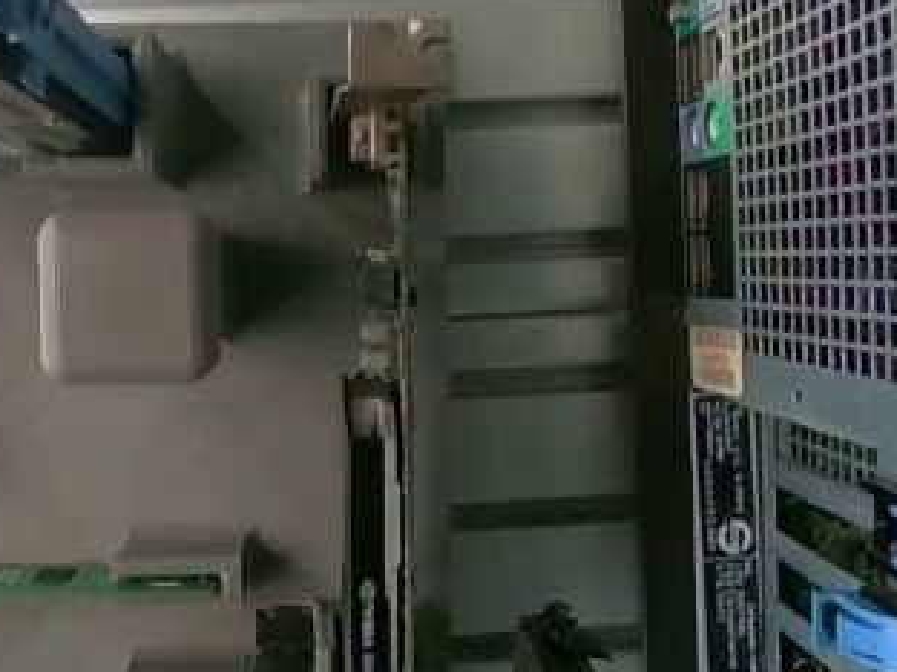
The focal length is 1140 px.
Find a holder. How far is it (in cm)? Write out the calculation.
Pixel: (130, 294)
Endpoints: (38, 297), (217, 297)
Apparent size = 217 - 38 = 179 px
Actual size ≈ 3.0 cm
Distance from the camera = focal length * actual size / apparent size = 1140 * 3.0 / 179 = 19.1 cm
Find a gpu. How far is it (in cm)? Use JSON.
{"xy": [369, 575], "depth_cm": 25.7}
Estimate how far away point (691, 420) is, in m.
0.323
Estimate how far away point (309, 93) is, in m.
0.292
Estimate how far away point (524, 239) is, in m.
0.337
